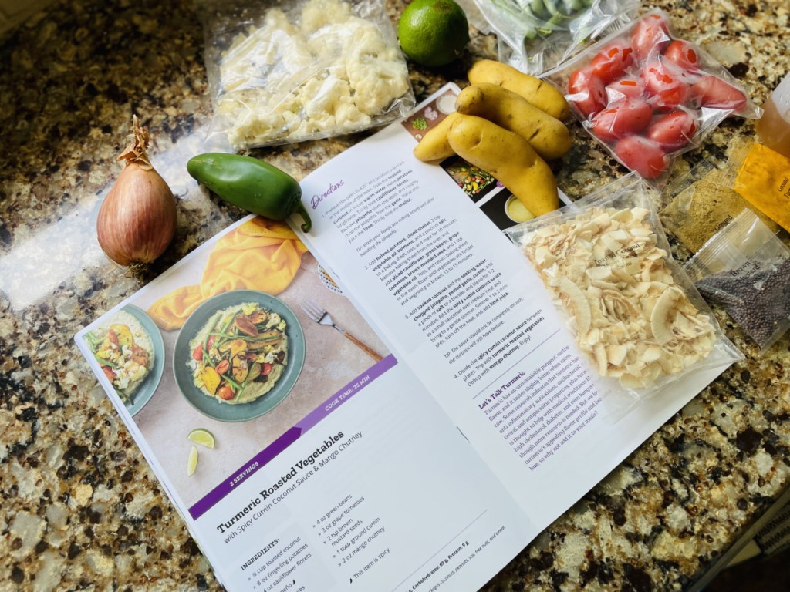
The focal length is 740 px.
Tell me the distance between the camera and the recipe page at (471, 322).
I'd say 0.380 meters.
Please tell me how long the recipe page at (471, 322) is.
0.214 meters end to end.
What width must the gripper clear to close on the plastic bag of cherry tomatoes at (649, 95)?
About 0.089 meters.
